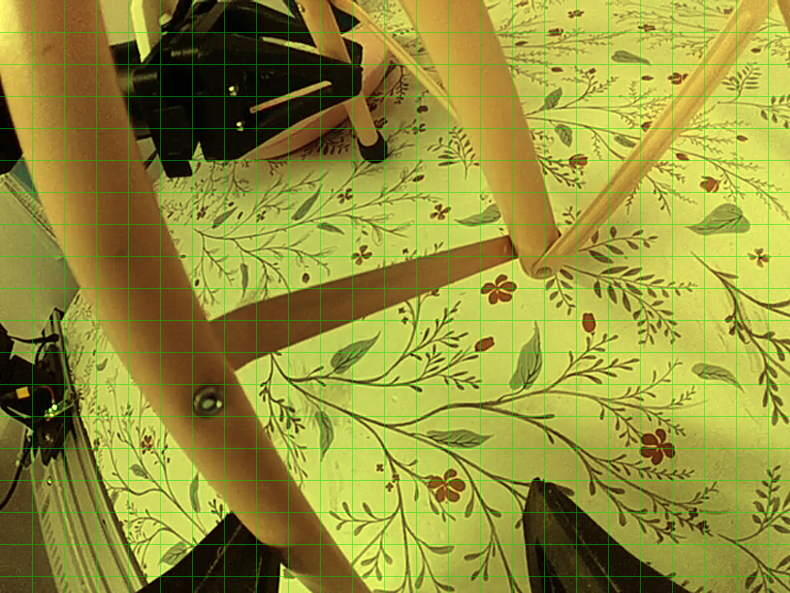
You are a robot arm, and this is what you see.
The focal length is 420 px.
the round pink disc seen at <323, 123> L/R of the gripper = left
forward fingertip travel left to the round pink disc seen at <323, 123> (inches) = 12
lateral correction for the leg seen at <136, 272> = left
